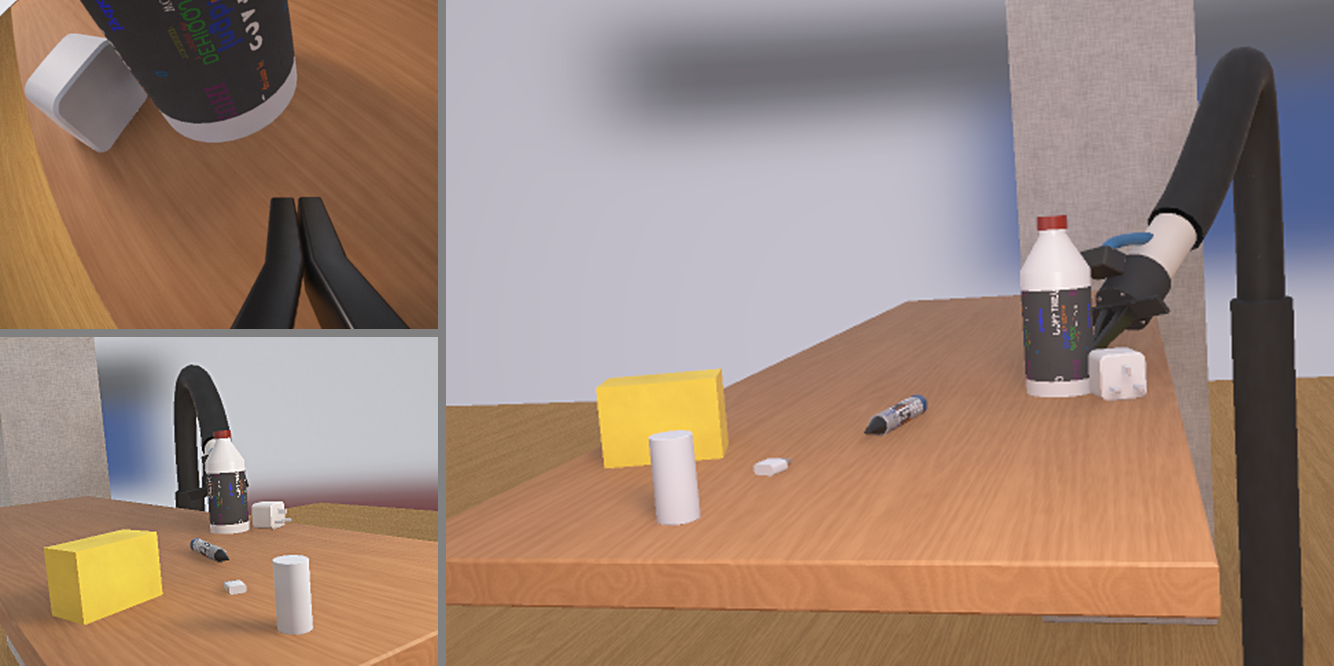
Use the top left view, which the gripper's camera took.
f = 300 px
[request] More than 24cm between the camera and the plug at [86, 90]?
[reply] Nope
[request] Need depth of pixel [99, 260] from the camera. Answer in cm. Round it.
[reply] It's roughly 12cm from the lens.
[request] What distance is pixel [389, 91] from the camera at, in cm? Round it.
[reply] 11cm from the camera.
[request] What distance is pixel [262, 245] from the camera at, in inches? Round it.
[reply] That's 4in.
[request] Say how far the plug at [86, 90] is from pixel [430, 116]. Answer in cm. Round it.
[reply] My estimate is 15cm.
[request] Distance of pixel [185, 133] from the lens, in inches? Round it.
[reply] Depth: 5in.
